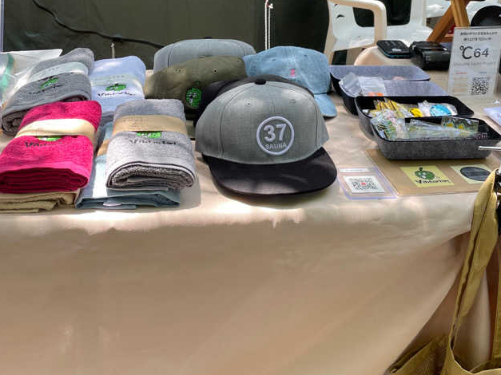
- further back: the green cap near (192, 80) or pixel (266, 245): green cap near (192, 80)
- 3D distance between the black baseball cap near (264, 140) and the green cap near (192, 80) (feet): 0.8
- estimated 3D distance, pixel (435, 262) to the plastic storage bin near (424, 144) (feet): 0.6
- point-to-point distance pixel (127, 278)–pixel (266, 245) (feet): 0.6
